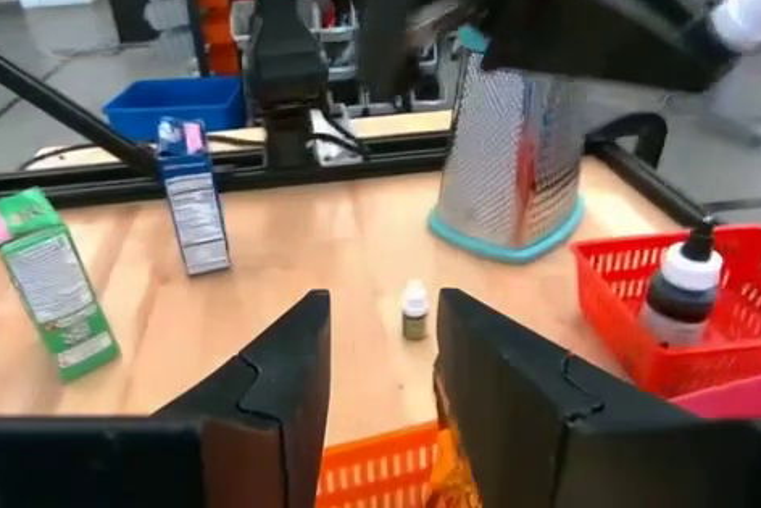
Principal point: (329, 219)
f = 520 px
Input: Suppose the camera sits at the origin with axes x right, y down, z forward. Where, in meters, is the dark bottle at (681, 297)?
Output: (0.201, 0.045, 0.299)
